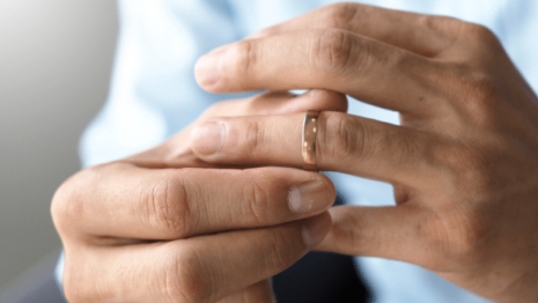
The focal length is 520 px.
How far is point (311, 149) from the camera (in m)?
0.183
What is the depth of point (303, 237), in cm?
18.7
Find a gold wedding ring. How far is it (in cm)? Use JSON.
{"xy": [309, 140], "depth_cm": 18.2}
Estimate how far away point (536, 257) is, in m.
0.205
